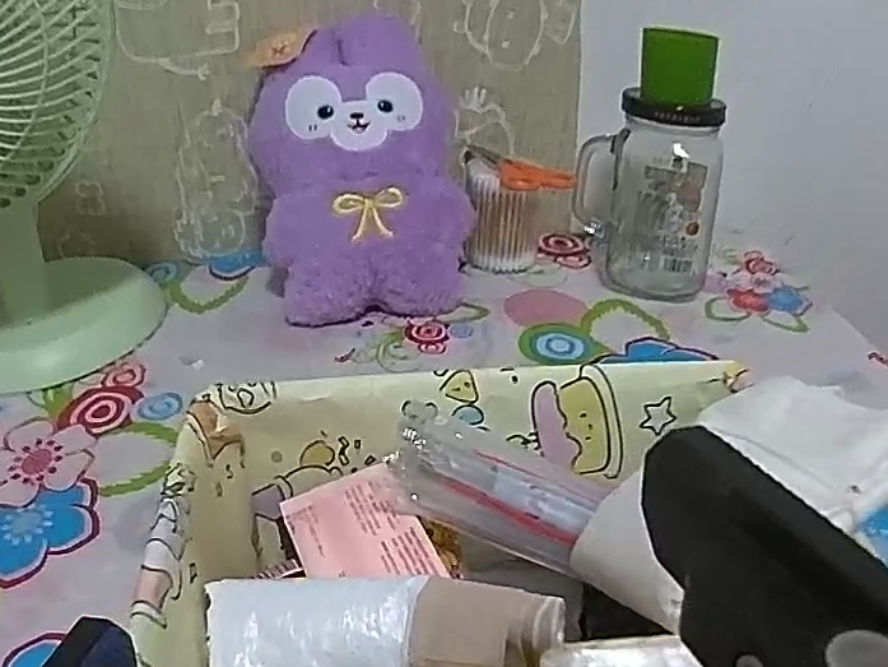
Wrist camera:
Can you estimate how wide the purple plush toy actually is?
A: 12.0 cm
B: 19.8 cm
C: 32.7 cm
A

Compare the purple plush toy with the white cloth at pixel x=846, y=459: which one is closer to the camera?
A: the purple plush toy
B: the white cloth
B

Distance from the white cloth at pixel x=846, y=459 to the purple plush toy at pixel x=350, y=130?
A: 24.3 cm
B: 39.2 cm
B

